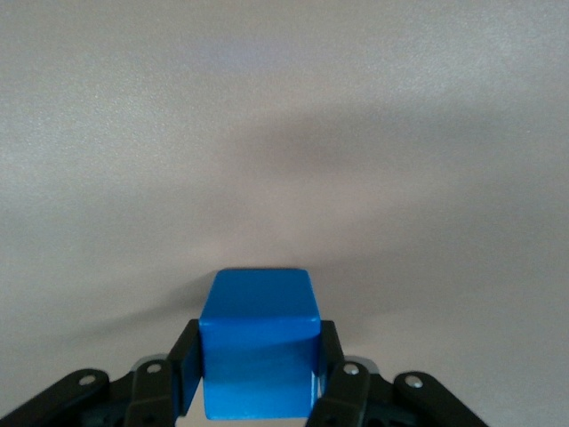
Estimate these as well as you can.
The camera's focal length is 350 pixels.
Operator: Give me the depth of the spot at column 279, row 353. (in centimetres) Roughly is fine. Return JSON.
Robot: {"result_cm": 14}
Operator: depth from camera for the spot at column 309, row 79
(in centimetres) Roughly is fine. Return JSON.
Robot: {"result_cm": 17}
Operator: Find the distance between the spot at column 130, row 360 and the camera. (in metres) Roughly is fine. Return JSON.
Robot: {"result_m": 0.20}
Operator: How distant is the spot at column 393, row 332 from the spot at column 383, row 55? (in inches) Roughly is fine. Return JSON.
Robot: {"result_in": 6}
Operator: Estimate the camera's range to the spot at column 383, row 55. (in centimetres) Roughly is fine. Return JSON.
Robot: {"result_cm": 17}
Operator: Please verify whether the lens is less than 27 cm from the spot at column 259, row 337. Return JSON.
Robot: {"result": true}
